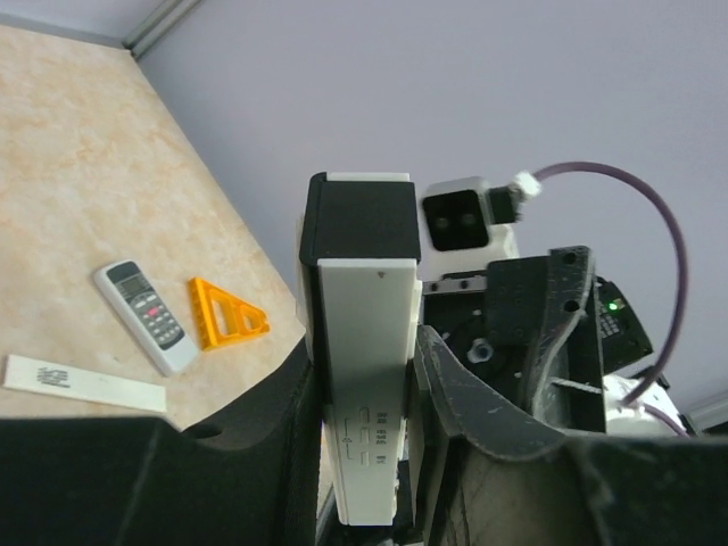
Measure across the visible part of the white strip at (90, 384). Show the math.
Physical size ≈ 14.7 cm
Edges: (6, 370), (165, 397)
Size in the image = √((165 - 6)² + (397 - 370)²) = 161 px
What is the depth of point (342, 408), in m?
0.123
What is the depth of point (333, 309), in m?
0.098
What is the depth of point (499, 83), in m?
0.737
